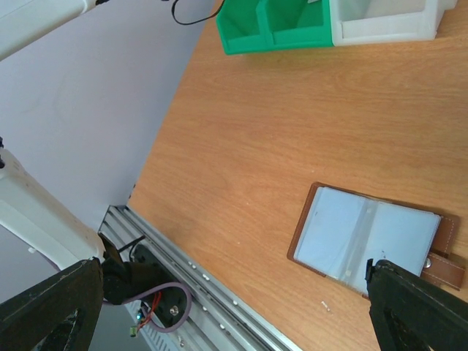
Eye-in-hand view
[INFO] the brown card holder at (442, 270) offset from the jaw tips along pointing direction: 117mm
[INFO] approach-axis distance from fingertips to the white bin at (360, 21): 324mm
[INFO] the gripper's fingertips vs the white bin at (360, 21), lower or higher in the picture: lower
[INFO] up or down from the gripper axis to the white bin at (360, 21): up
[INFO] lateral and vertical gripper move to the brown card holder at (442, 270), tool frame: right by 183mm, down by 113mm
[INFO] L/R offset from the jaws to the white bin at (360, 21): right by 153mm
